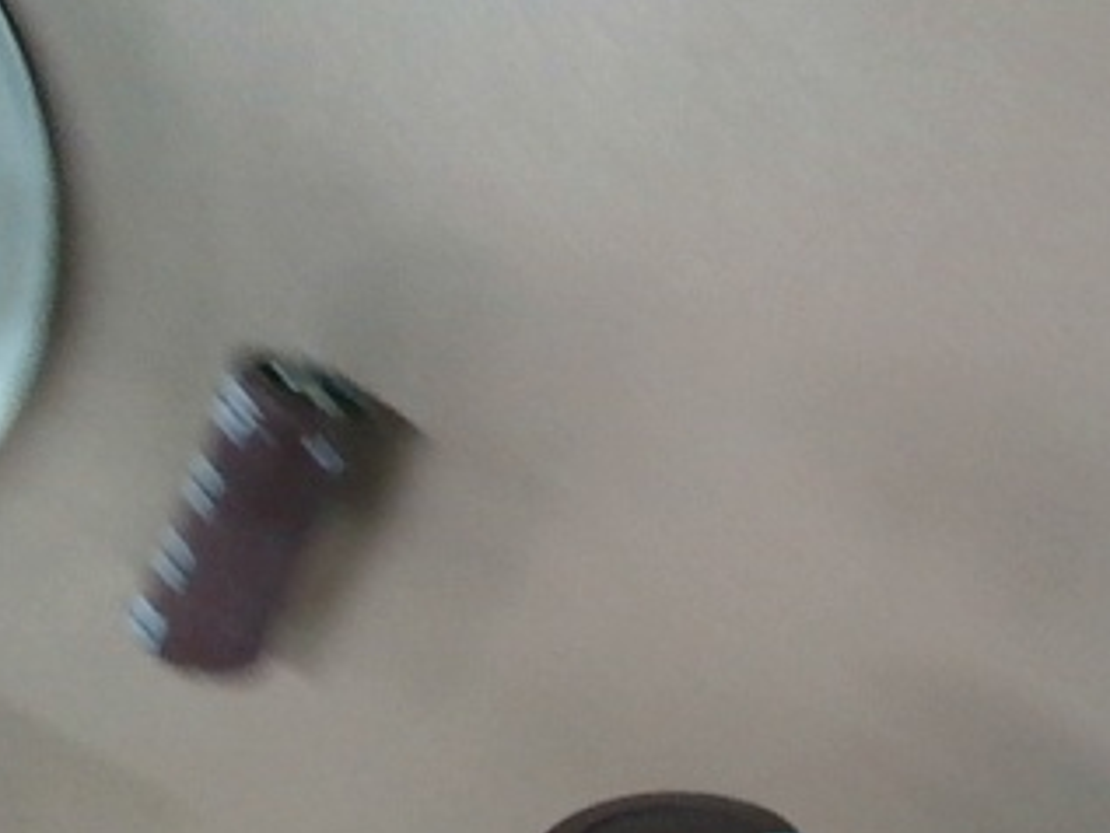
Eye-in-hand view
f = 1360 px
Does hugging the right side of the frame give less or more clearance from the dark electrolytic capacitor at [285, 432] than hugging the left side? More.
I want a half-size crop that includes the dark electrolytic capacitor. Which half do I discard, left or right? Right.
